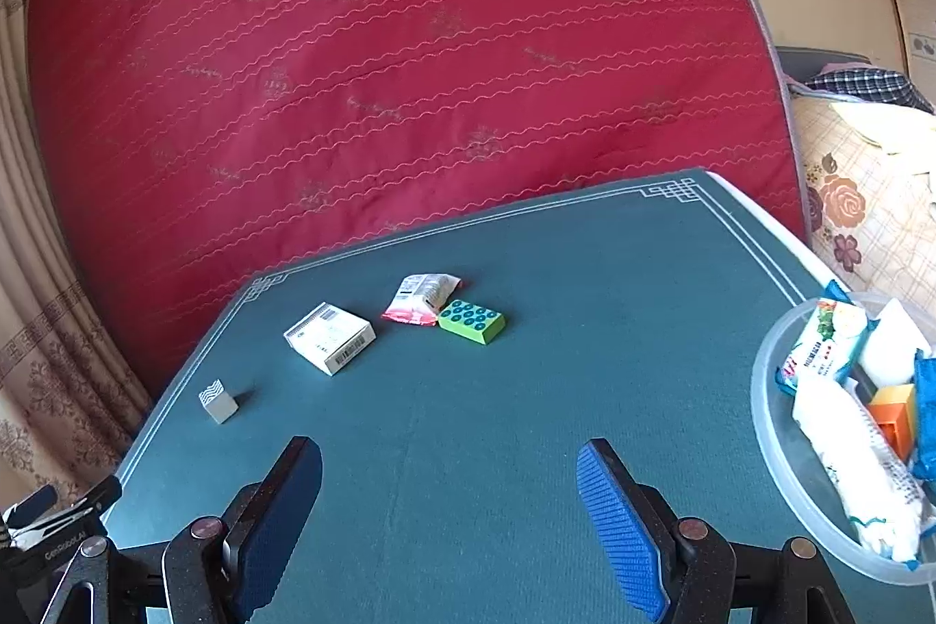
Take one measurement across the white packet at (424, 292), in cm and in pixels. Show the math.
True size ≈ 5.8 cm
Endpoints: (406, 323), (435, 274)
Apparent size = √((435 - 406)² + (323 - 274)²) = 57 px
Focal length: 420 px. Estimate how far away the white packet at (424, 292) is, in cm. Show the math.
Distance = focal length · true size / apparent size = 420 · 5.8 / 57 = 42.7 cm
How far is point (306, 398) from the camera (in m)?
0.389
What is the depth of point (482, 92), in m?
0.626
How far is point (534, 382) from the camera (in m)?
0.317
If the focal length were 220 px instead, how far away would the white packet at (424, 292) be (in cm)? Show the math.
Distance = focal length · true size / apparent size = 220 · 5.8 / 57 = 22.4 cm
